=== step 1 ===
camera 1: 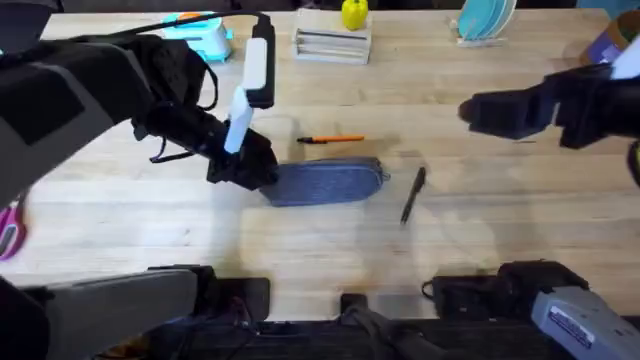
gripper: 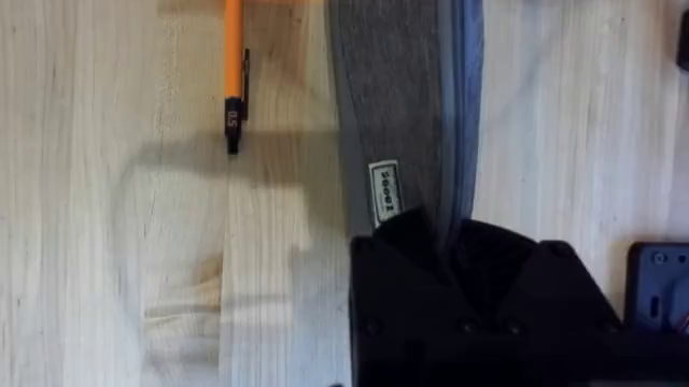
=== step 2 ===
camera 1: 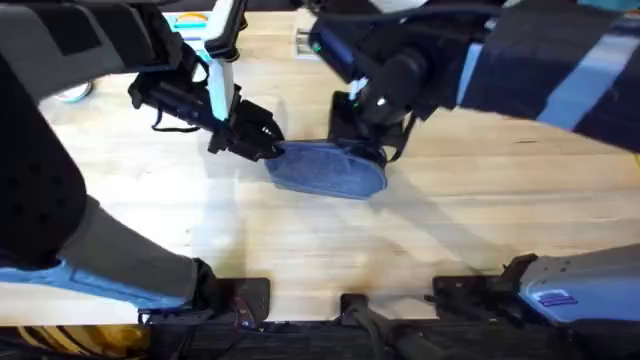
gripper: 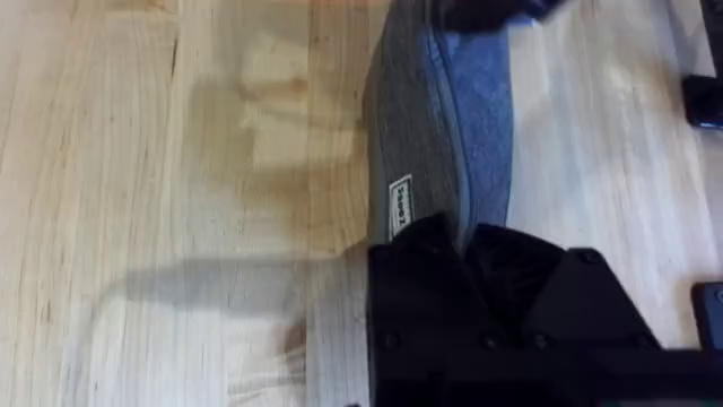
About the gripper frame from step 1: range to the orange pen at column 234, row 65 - 24 cm
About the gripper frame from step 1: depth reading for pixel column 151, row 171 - 24 cm
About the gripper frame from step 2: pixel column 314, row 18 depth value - 32 cm
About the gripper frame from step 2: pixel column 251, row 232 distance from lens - 27 cm
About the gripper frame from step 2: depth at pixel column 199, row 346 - 25 cm
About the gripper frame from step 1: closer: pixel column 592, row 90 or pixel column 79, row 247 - pixel column 79, row 247
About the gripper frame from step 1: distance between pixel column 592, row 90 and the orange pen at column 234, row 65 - 25 cm
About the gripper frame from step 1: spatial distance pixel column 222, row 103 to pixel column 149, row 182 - 7 cm
